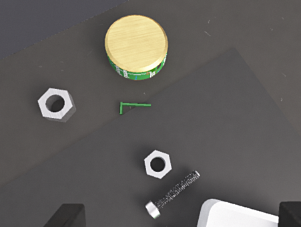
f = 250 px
Q: For this image, determine the depth of the nut at x=157, y=155. In metres, please. Return JSON.
A: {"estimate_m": 0.320}
Q: How far does the nut at x=157, y=155 sit from the bolt at x=170, y=194 (metres)? Return JSON.
A: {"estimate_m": 0.052}
Q: At what distance from the camera does the bolt at x=170, y=194 appear (metres)? Return JSON.
A: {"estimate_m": 0.310}
Q: camera to the hex key at x=131, y=104 distance pls
In metres, please. Return JSON.
A: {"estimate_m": 0.350}
Q: in the picture how much farther away the point at x=69, y=19 is than the point at x=300, y=146
In metres, please. Return JSON.
A: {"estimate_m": 0.820}
Q: how far is it the point at x=159, y=60 to the hex key at x=131, y=104
In metres, please. Return JSON.
A: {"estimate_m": 0.071}
